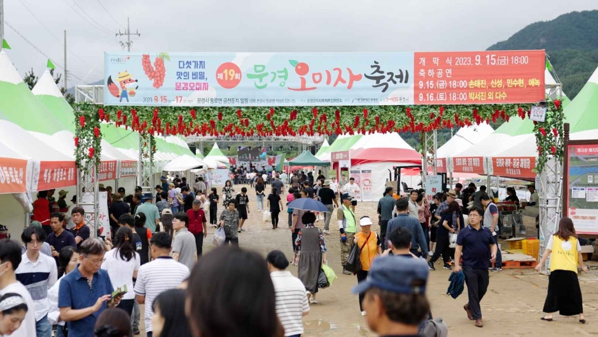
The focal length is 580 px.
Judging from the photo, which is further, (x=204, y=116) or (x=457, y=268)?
(x=204, y=116)

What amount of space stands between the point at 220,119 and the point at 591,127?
28.3 ft

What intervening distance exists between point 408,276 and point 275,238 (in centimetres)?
1657

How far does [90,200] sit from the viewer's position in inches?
487

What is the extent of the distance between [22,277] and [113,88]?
23.6 ft

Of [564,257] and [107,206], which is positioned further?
[107,206]

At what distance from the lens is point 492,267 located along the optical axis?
41.8ft

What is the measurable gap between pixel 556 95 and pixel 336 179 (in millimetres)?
23215

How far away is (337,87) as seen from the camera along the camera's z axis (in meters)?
12.0

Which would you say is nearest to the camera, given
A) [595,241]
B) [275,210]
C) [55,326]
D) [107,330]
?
[107,330]

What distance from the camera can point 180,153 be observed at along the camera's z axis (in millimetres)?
40406

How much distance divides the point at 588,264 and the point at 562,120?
347 centimetres

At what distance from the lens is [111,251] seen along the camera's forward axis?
615 cm

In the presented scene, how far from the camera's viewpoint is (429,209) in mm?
15672

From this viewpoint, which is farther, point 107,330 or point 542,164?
point 542,164

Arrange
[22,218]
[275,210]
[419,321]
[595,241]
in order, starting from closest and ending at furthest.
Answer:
[419,321], [22,218], [595,241], [275,210]

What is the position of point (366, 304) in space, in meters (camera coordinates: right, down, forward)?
(0.23, 0.46, 1.98)

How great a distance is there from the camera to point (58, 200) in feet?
41.0

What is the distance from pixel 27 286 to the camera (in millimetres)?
5324

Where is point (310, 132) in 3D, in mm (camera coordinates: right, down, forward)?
(250, -800, 13031)

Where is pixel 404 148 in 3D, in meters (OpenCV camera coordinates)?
(5.77, -1.08, 31.81)

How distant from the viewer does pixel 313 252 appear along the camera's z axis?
9.38m

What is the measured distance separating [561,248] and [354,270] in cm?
283
